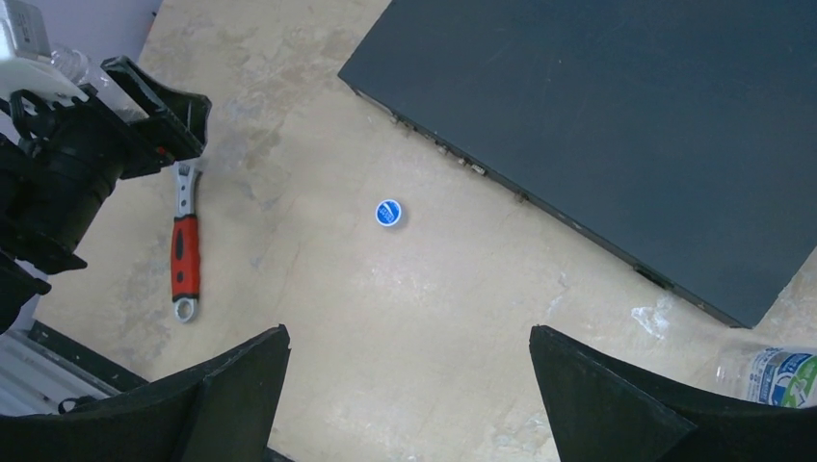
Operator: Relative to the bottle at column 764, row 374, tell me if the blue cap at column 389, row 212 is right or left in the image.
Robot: left
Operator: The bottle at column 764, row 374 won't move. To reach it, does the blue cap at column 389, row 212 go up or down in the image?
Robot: down
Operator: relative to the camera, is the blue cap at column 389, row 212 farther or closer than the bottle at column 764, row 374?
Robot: farther
